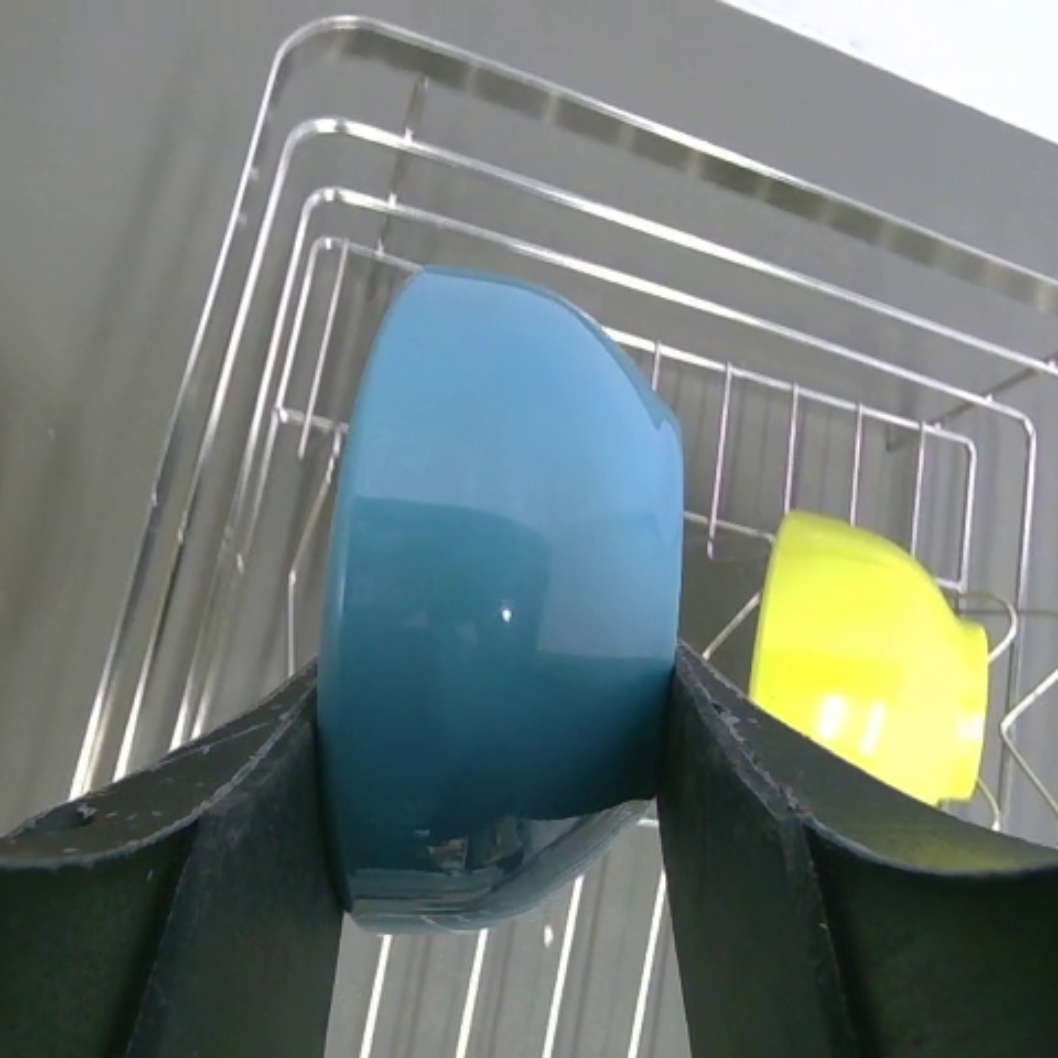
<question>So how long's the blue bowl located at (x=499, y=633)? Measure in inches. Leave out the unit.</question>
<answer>3.7</answer>
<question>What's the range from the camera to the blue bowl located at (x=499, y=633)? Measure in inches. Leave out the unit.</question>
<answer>4.3</answer>
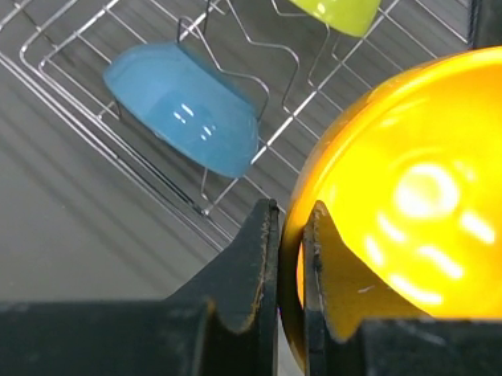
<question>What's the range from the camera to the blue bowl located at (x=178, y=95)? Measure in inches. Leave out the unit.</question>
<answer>12.2</answer>
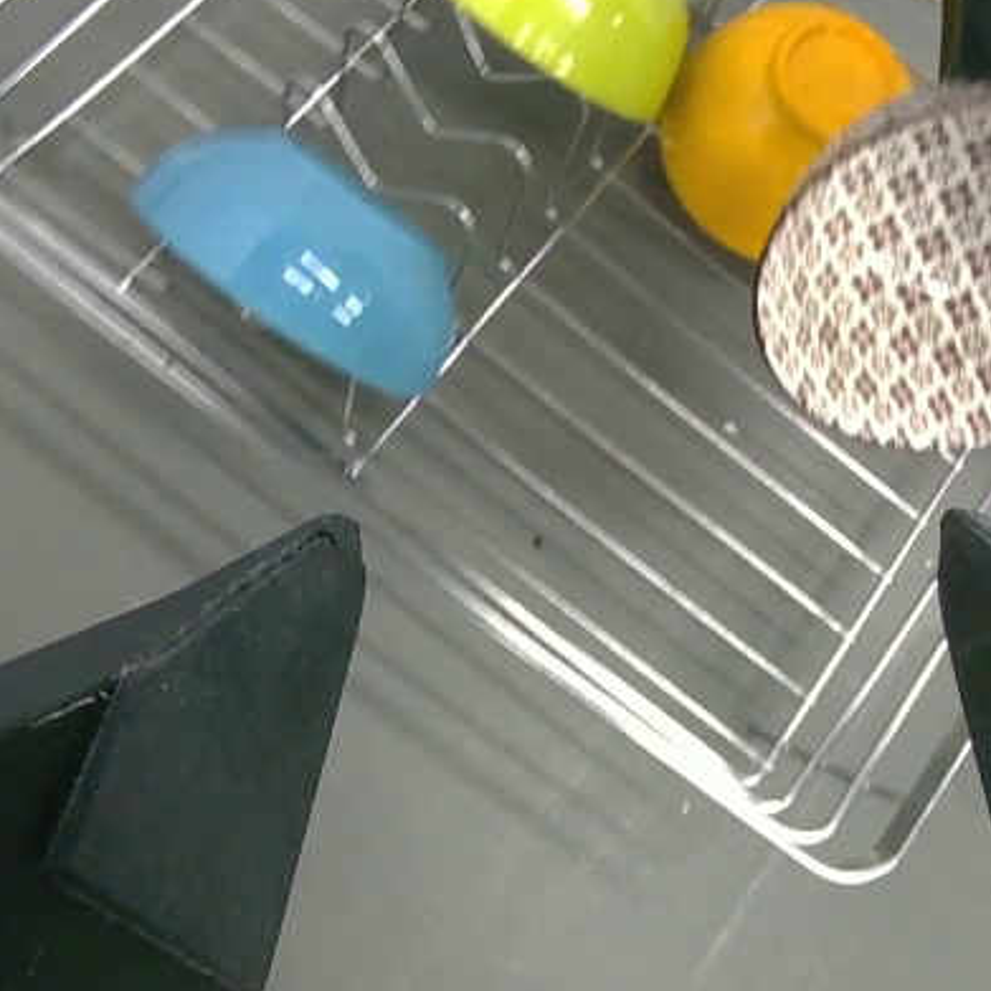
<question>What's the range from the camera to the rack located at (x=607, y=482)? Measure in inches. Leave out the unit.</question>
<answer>16.2</answer>
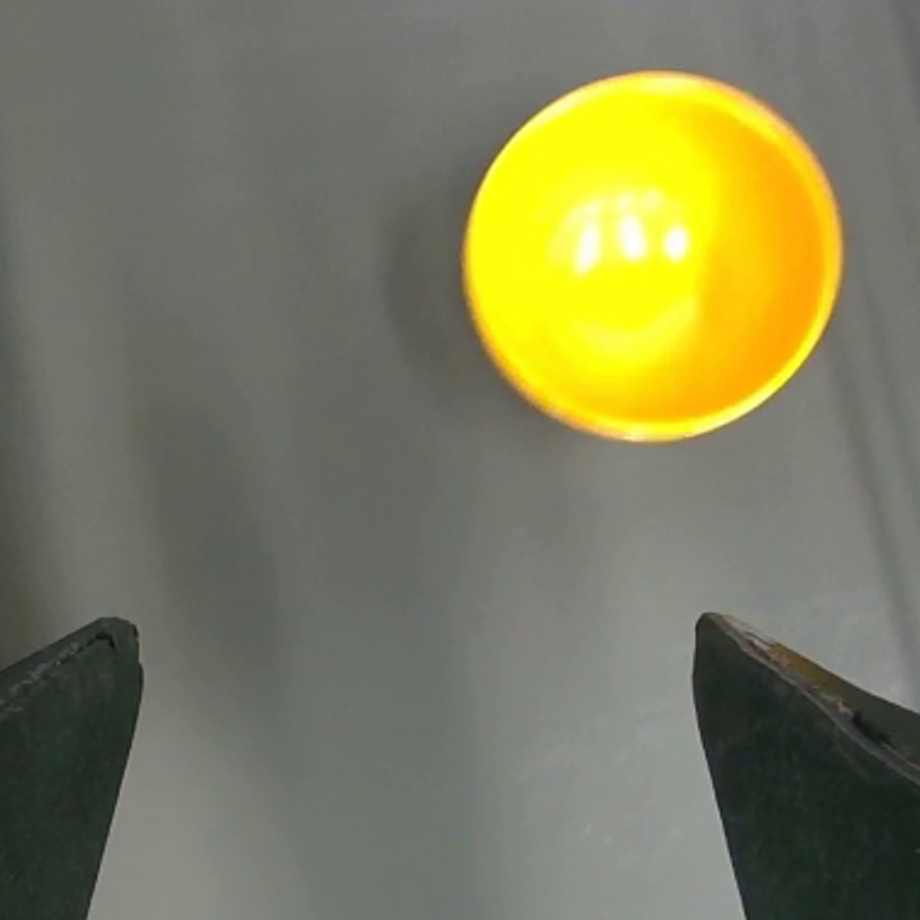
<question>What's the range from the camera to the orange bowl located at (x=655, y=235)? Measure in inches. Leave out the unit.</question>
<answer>12.7</answer>
